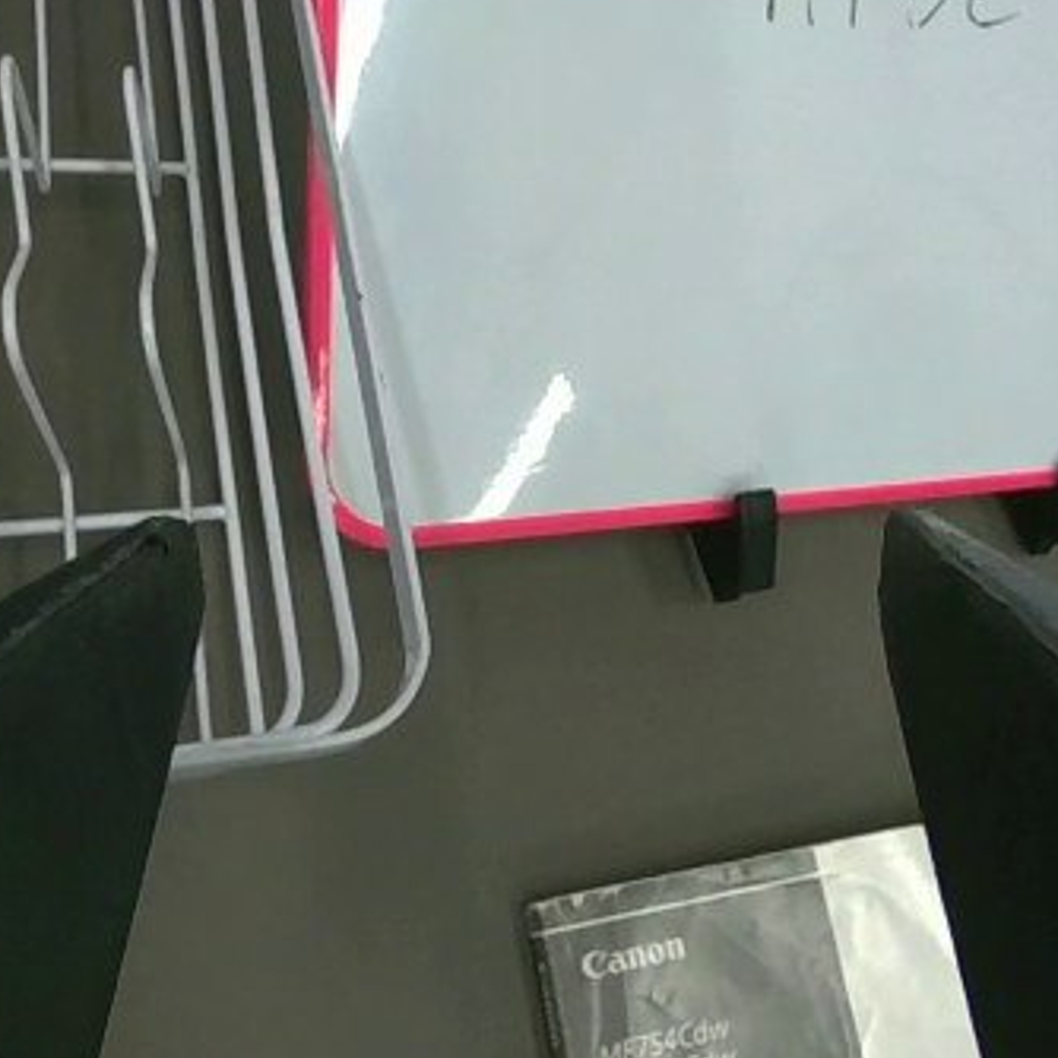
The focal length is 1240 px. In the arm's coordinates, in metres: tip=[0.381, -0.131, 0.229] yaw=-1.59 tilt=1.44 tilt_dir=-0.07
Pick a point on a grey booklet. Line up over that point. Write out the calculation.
Grey booklet: pixel (774, 999)
Spot straight below the gripper: (249, 861)
Error right in the image ≈ 0.146 m
Error up in the image ≈ -0.025 m
Image right, in the arm's axes = (cos(yaw), sin(yaw)) = (cos(-1.59), sin(-1.59)) = (-0.019, -1.000)
Image up, in the arm's axes = (-sin(yaw), cos(yaw)) = (1.000, -0.019)
Move = error right × image right + error up × image up = 0.146 × (-0.019, -1.000) + (-0.025) × (1.000, -0.019) = (-0.028, -0.146) m
Goal = tip + move = (0.381, -0.131) + (-0.028, -0.146) = (0.353, -0.277) m
Length of the move = √((-0.028)² + (-0.146)²) = 0.149 m
Lined up before moving (within 0.02 m)? 0.149 ≥ 0.02, so no
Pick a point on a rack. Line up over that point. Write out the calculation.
Rack: pixel (134, 74)
Spot straight below the gripper: (249, 861)
Error right in the image ≈ -0.071 m
Error up in the image ≈ 0.235 m
Image right, in the arm's axes = (cos(yaw), sin(yaw)) = (cos(-1.59), sin(-1.59)) = (-0.019, -1.000)
Image up, in the arm's axes = (-sin(yaw), cos(yaw)) = (1.000, -0.019)
Move = error right × image right + error up × image up = -0.071 × (-0.019, -1.000) + 0.235 × (1.000, -0.019) = (0.236, 0.067) m
Goal = tip + move = (0.381, -0.131) + (0.236, 0.067) = (0.617, -0.064) m
Length of the move = √(0.236² + 0.067²) = 0.245 m
Lined up before moving (within 0.02 m)? 0.245 ≥ 0.02, so no
